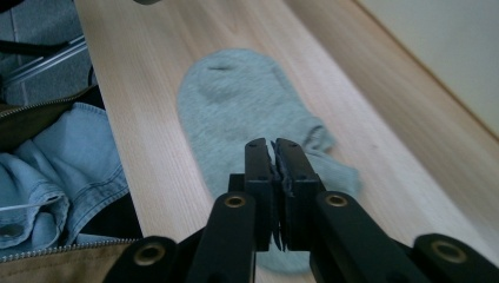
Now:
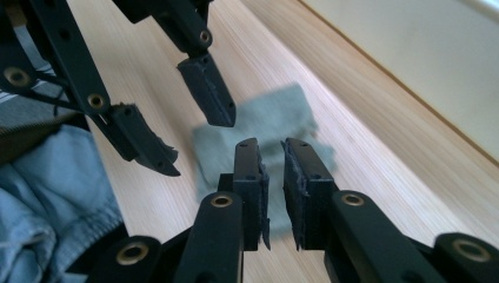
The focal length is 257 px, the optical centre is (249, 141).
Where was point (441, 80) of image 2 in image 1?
[494, 87]
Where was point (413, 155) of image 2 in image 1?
[445, 169]
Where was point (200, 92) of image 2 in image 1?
moved
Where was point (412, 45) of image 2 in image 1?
[461, 41]
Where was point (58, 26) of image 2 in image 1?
moved
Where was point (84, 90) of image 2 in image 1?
moved
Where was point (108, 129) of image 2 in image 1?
moved
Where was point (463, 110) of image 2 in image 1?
out of view
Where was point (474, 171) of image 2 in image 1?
out of view
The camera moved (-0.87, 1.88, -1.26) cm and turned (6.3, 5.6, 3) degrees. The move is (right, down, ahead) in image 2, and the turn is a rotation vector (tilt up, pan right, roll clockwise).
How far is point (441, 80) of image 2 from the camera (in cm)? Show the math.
Same point in image 1: (494, 87)
Lens distortion: small
With the camera's turn undone = (494, 87) rotated by (-6.3, -5.6, -3) degrees = (444, 108)
Parallax in y = 108 - 80 = 28 px
Pixels from centre = 108 - 141 = -33 px
Depth = (focal length × move down - pixels from centre × move ahead) / parallax = (257 × 1.88 - (-33) × (-1.26)) / 28 = (483.16 - 41.58) / 28 = 441.58 / 28 = 15.8 cm
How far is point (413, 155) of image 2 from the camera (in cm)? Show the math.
Same point in image 1: (445, 169)
Lens distortion: small
With the camera's turn undone = (445, 169) rotated by (-6.3, -5.6, -3) degrees = (412, 186)
Parallax in y = 186 - 155 = 31 px
Pixels from centre = 186 - 141 = 45 px
Depth = (focal length × move down - pixels from centre × move ahead) / parallax = (257 × 1.88 - 45 × (-1.26)) / 31 = (483.16 - (-56.7)) / 31 = 539.86 / 31 = 17.4 cm
